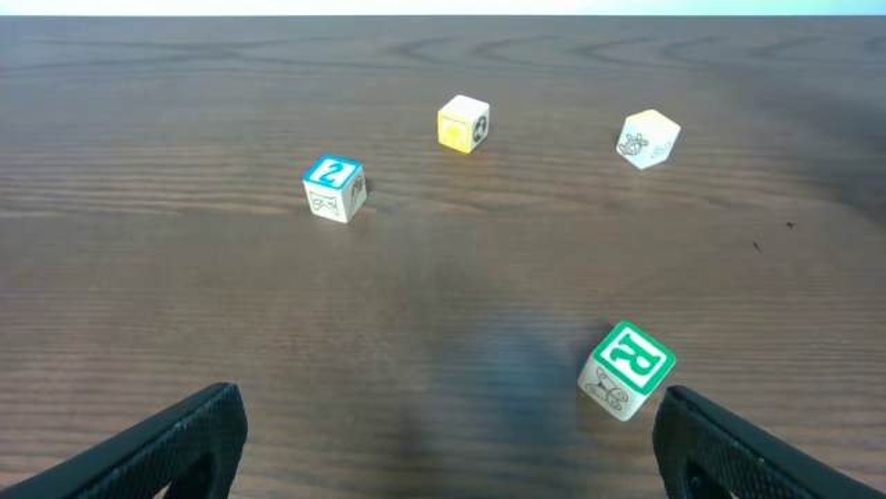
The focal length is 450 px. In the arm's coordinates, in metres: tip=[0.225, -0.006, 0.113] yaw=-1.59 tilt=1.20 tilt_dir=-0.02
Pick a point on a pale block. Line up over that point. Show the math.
Pale block: pixel (334, 179)
Where the gripper would land: below the picture
Error right in the picture ≈ -0.071 m
Error up in the picture ≈ 0.188 m
Picture right, in the arm's axes = (cos(yaw), sin(yaw)) = (cos(-1.59), sin(-1.59)) = (-0.019, -1.000)
Picture up, in the arm's axes = (-sin(yaw), cos(yaw)) = (1.000, -0.019)
Move = error right · picture right + error up · picture up = -0.071 · (-0.019, -1.000) + 0.188 · (1.000, -0.019) = (0.189, 0.067) m
Target = tip + move = (0.225, -0.006) + (0.189, 0.067) = (0.414, 0.061) m
Length of the move = √(0.189² + 0.067²) = 0.201 m
Already lined up (within 0.02 m)? 0.201 ≥ 0.02, so no
